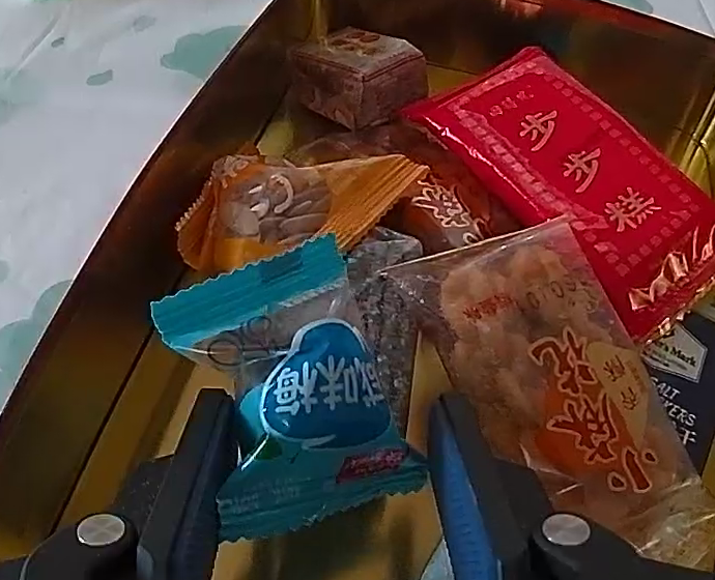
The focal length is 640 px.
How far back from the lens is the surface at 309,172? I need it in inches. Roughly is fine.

Around 7 inches.

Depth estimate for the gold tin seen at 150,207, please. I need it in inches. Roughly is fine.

Depth: 6 inches.

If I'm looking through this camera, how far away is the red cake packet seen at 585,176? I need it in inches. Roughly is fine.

Somewhere near 7 inches.

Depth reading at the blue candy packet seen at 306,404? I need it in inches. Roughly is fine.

Looks like 4 inches.

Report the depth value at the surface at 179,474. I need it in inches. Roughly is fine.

Depth: 3 inches.

